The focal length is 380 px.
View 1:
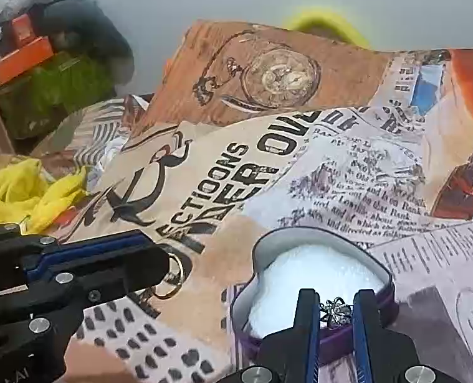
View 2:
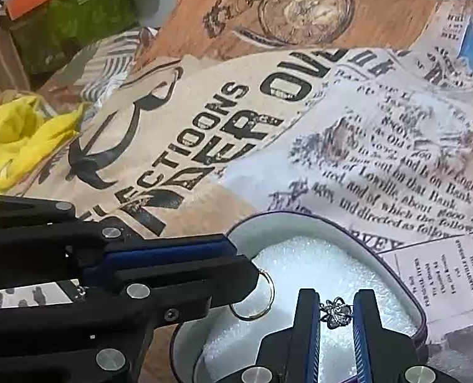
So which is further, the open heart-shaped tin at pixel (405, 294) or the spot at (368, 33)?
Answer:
spot at (368, 33)
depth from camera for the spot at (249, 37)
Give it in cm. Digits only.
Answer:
47.5
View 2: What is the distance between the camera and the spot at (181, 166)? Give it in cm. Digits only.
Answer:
27.0
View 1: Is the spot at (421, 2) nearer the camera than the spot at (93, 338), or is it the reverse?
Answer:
spot at (93, 338)
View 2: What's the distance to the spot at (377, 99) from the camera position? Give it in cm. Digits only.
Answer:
25.9
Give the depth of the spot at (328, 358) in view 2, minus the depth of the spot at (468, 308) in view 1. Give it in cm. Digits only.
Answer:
-7.1
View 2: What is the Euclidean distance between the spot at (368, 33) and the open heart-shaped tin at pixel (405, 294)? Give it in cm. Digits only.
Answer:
40.2
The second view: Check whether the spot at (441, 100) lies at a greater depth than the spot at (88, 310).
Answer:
yes
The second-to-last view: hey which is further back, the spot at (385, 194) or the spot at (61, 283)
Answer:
spot at (385, 194)
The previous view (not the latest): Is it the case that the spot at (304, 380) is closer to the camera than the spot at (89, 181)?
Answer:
yes
